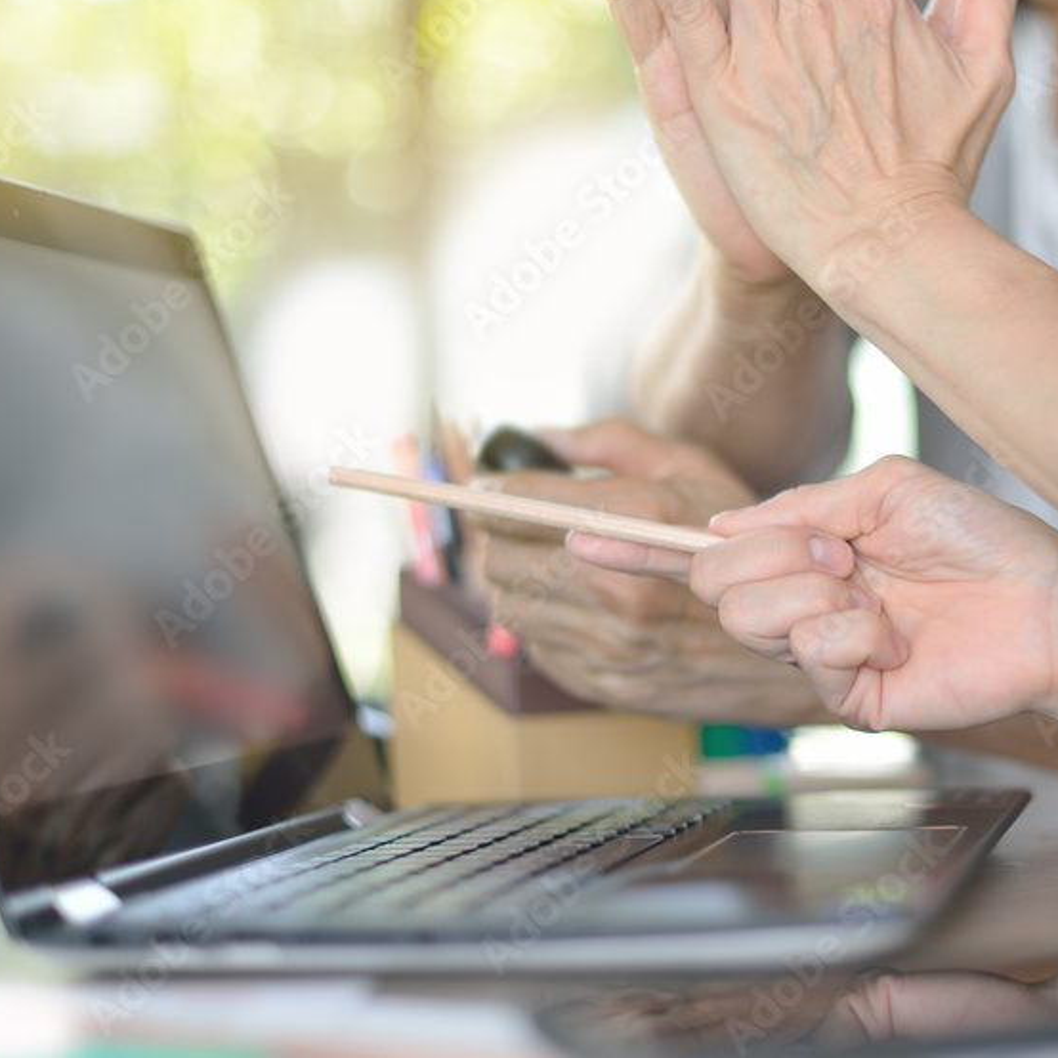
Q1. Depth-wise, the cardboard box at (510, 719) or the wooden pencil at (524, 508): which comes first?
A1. the wooden pencil

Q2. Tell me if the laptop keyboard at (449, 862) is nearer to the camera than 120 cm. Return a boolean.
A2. true

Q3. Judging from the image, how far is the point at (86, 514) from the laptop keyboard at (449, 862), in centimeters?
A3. ~17.6 cm

